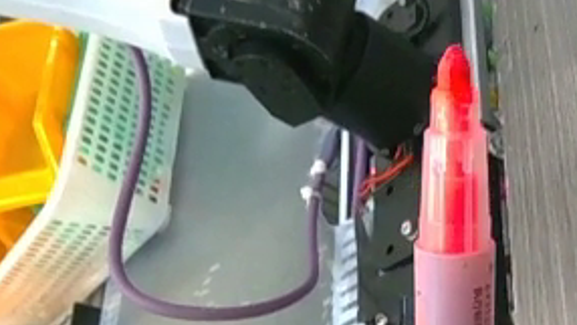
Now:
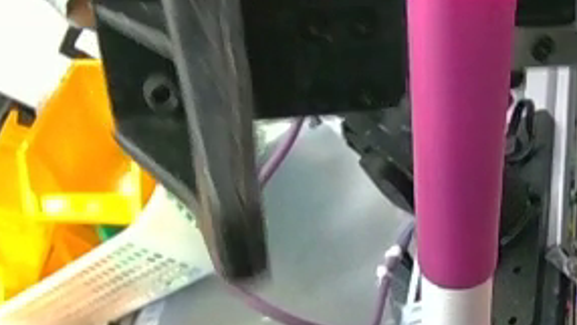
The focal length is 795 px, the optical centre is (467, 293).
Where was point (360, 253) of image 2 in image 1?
[288, 176]
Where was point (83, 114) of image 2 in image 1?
out of view
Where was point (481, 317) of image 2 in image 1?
moved
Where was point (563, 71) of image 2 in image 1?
out of view
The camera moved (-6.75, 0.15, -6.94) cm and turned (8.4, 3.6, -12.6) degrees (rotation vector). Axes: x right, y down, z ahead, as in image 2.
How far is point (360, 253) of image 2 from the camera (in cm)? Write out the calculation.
Same point in image 1: (288, 176)
Lens distortion: small
Without the rotation = (288, 176) rotated by (-8.4, -3.6, 12.6) degrees = (255, 250)
Parallax in x = 255 - 360 = -105 px
Pixels from centre = 255 - 467 = -212 px
Depth = (focal length · move right - pixels from centre · move ahead) / parallax = (795 · (-6.75) - (-212) · (-6.94)) / (-105) = (-5366.25 - 1471.28) / (-105) = -6837.53 / (-105) = 65.1 cm
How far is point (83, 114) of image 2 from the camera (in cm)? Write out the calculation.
Same point in image 1: out of view, so can't triangulate
Estimated depth ≈ 81.7 cm
